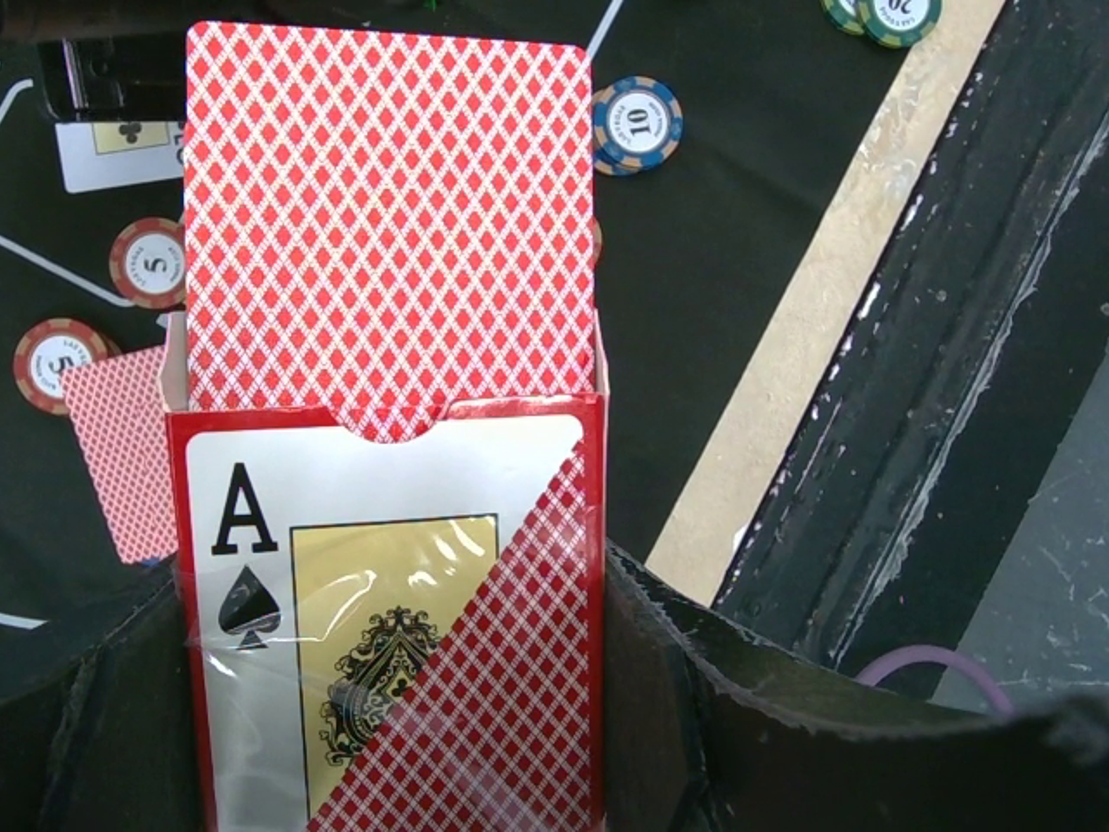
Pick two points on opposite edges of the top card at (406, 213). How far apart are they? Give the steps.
Real size ≈ 6.2 cm
Endpoints: (186, 216), (591, 212)
Size in pixels = √((591 − 186)² + (216 − 212)²) = 405 px
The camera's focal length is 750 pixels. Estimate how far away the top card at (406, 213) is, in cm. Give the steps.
Distance = focal length × real size ÷ size in pixels = 750 × 6.2 ÷ 405 = 11.5 cm
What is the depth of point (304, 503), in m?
0.11
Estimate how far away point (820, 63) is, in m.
0.34
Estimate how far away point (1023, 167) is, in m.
0.34
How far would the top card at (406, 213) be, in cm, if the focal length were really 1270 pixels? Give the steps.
Distance = focal length × real size ÷ size in pixels = 1270 × 6.2 ÷ 405 = 19.4 cm
